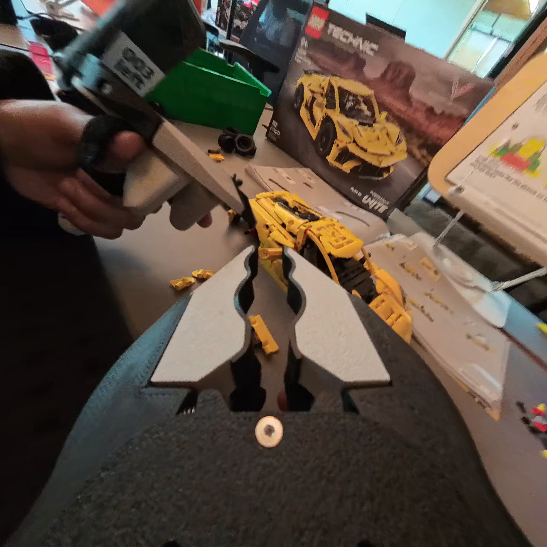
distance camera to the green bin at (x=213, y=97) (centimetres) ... 48.9
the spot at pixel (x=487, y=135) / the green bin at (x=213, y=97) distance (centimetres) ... 51.0
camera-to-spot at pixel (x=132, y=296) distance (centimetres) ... 20.7
